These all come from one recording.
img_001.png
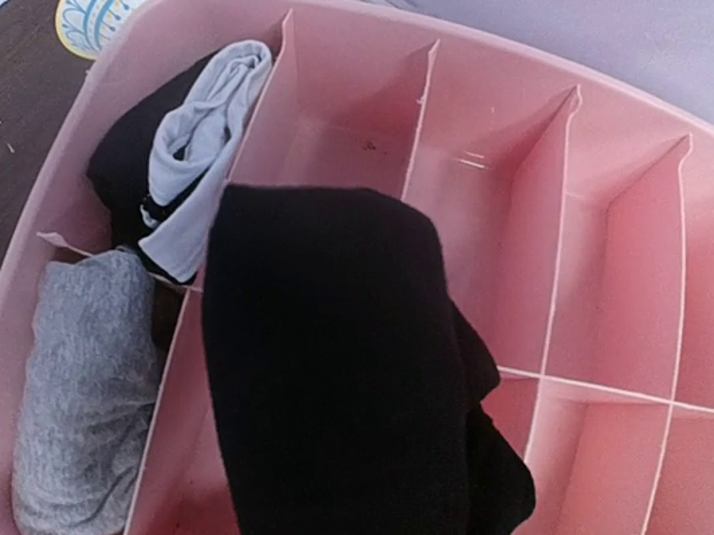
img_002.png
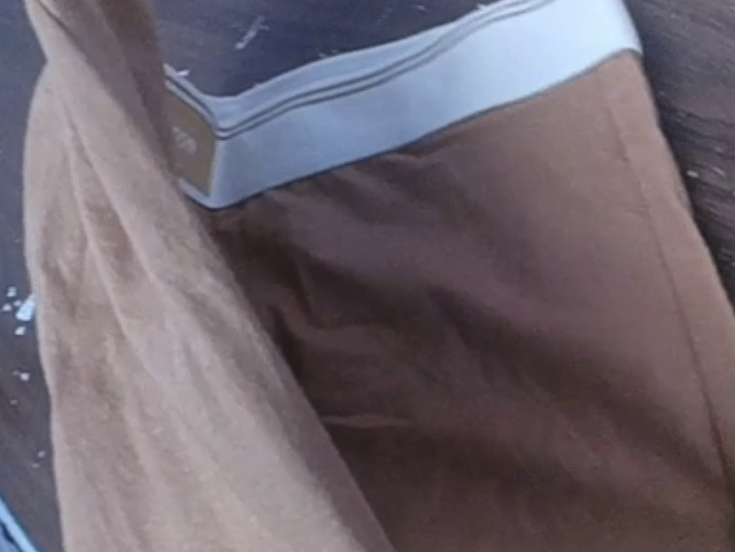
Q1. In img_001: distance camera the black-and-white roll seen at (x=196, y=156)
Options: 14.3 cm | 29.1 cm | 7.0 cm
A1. 14.3 cm

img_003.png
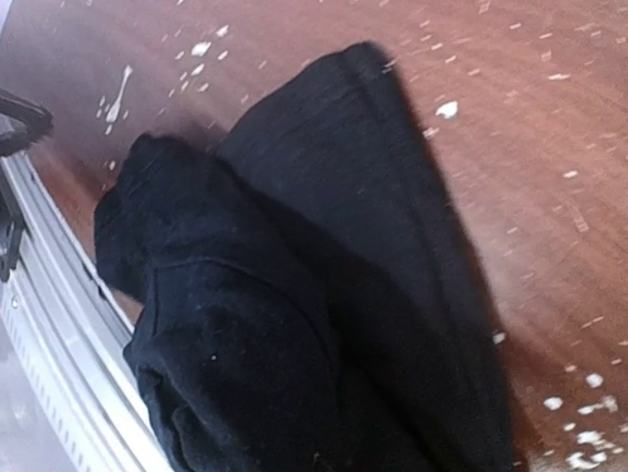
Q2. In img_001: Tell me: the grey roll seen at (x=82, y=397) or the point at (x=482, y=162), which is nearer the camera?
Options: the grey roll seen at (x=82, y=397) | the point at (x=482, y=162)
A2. the grey roll seen at (x=82, y=397)

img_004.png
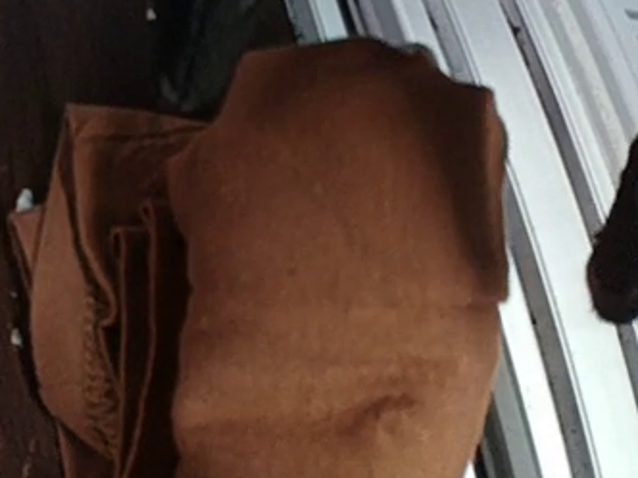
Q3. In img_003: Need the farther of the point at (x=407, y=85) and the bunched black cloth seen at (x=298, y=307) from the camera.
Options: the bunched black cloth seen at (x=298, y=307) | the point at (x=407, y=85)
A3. the point at (x=407, y=85)

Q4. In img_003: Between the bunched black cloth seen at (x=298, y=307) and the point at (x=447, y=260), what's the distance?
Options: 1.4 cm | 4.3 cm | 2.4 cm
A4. 4.3 cm

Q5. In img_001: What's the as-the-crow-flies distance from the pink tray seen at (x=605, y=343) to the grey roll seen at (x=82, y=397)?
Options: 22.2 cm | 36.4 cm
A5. 22.2 cm

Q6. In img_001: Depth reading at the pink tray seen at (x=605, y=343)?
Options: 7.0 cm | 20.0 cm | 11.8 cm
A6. 20.0 cm

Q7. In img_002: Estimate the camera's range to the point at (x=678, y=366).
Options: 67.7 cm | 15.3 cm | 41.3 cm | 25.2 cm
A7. 15.3 cm

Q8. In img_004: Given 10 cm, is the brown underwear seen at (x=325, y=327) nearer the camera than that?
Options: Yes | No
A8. Yes

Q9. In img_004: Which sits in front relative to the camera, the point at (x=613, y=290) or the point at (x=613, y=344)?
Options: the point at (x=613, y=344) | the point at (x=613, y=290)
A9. the point at (x=613, y=290)

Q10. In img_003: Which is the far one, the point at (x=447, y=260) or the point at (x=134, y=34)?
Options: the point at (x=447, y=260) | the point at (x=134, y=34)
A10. the point at (x=134, y=34)

